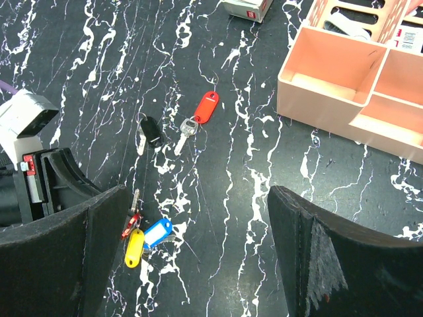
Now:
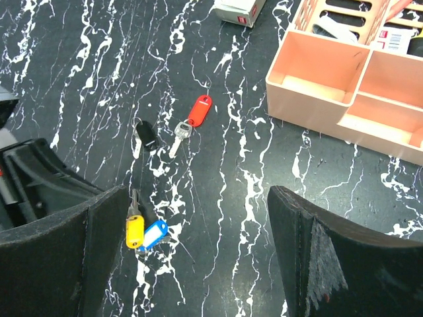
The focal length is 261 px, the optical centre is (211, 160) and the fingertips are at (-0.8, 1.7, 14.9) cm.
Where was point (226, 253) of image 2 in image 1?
[232, 253]
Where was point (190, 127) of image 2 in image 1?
[196, 124]
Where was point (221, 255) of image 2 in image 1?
[227, 255]
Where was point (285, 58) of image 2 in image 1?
[296, 55]
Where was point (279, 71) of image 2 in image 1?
[290, 68]
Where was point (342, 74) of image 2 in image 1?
[355, 73]
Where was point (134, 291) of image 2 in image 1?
[137, 290]
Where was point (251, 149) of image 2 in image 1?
[259, 148]
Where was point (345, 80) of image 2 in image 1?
[357, 79]
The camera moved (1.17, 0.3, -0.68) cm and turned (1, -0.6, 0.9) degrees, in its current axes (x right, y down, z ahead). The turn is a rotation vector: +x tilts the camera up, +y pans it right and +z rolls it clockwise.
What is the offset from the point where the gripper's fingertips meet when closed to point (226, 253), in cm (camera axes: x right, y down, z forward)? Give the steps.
Same point in image 1: (232, 253)
Lens distortion: small
Without the rotation = (232, 253) rotated by (-1, 0.6, -0.9) degrees = (236, 258)
Shift in x = 236 − 226 = 10 px
Pixels from centre = 236 − 211 = 25 px
Depth = (focal length × move right − pixels from centre × move ahead) ÷ shift = (261 × 1.17 − 25 × (-0.68)) ÷ 10 = (305.37 − (-17)) ÷ 10 = 322.37 ÷ 10 = 32.2 cm
Right of the camera = (x − centre x) × depth ÷ focal length = (226 − 211) × 32.2 ÷ 261 = 1.9 cm
Down from the camera = (y − centre y) × depth ÷ focal length = (253 − 160) × 32.2 ÷ 261 = 11.5 cm
From the fingertips = (right, down, depth) − fingertips = (1.9, 11.5, 32.2) − (-0.8, 1.7, 14.9) = (2.7, 9.8, 17.3) cm
Would closing now pinch that exact spot? no
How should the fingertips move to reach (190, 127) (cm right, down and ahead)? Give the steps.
Same point in image 1: (196, 124)
Lens distortion: small
Without the rotation = (196, 124) rotated by (-1, 0.6, -0.9) degrees = (198, 129)
Shift in x = 198 − 190 = 8 px, too small to triangulate
Depth ≈ 36.1 cm
Right of the camera ≈ -3.0 cm
Down from the camera ≈ -4.7 cm
From the fingertips = (right, down, depth) − fingertips = (-3.0, -4.7, 36.1) − (-0.8, 1.7, 14.9) = (-2.2, -6.4, 21.2) cm
Would closing now pinch that exact spot? no
